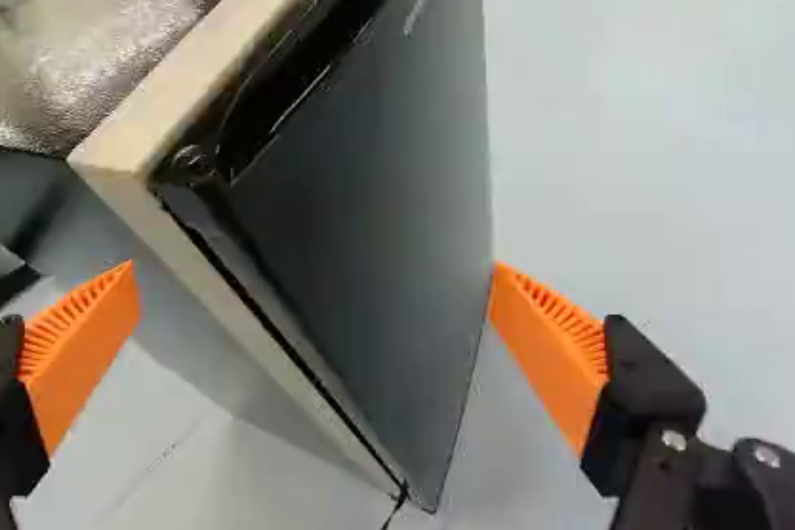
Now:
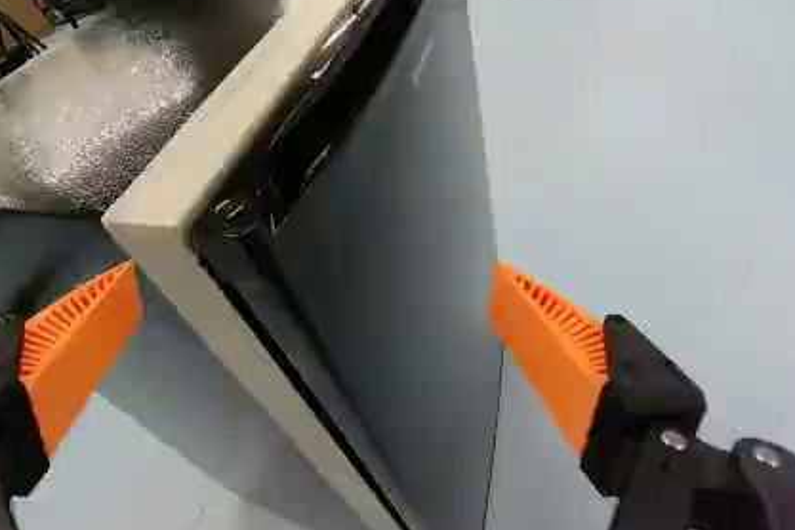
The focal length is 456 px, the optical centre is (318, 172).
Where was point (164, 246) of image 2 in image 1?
[128, 190]
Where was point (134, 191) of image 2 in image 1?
[101, 133]
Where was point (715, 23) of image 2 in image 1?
out of view
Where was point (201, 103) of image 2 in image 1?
[179, 42]
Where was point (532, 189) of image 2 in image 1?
[538, 143]
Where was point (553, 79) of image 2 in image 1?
[574, 28]
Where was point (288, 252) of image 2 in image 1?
[250, 202]
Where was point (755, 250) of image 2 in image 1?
[755, 218]
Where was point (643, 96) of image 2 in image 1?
[665, 52]
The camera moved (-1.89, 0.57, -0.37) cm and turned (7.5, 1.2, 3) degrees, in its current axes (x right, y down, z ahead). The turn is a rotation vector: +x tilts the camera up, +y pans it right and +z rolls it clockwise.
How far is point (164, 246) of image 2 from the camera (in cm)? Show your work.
In image 1: (128, 190)
Lens distortion: small
Corrected for the turn = (128, 190) rotated by (-7.5, -1.2, -3) degrees = (116, 261)
Disparity in x = 116 − 164 = -48 px
Pixels from centre = 116 − 318 = -202 px
Depth = (focal length × move right − pixels from centre × move ahead) / disparity = (456 × (-1.89) − (-202) × (-0.37)) / (-48) = (-861.84 − 74.74) / (-48) = -936.58 / (-48) = 19.5 cm
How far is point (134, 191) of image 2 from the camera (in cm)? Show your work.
In image 1: (101, 133)
Lens distortion: small
Corrected for the turn = (101, 133) rotated by (-7.5, -1.2, -3) degrees = (89, 204)
Disparity in x = 89 − 134 = -45 px
Pixels from centre = 89 − 318 = -229 px
Depth = (focal length × move right − pixels from centre × move ahead) / disparity = (456 × (-1.89) − (-229) × (-0.37)) / (-45) = (-861.84 − 84.73) / (-45) = -946.57 / (-45) = 21.0 cm
